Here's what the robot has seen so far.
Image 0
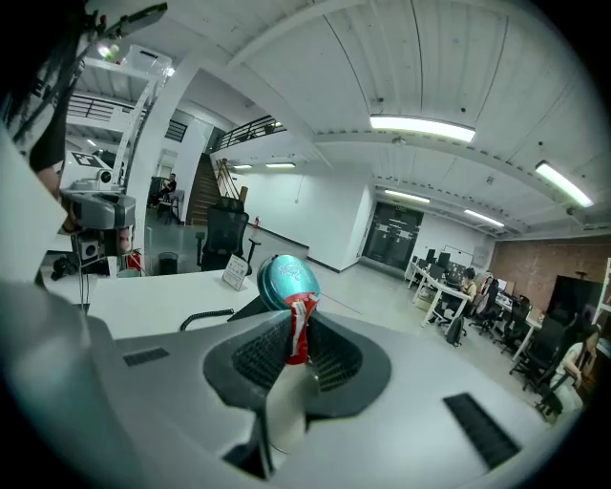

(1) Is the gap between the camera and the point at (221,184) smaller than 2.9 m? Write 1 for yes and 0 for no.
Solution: 0
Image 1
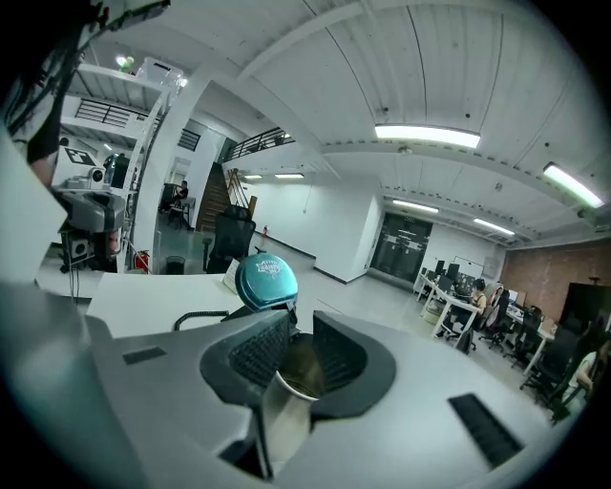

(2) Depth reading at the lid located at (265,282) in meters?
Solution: 0.17
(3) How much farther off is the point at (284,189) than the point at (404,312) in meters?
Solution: 2.47
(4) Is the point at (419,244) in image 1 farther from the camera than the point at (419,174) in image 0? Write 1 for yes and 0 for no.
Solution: 1
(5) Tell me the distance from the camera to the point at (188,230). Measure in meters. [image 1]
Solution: 3.00
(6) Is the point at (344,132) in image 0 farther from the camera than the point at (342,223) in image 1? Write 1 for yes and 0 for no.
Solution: 0
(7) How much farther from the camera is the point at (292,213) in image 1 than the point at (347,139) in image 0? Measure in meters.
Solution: 2.54
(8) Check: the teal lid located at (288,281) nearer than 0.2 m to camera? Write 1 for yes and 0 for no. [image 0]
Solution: 1
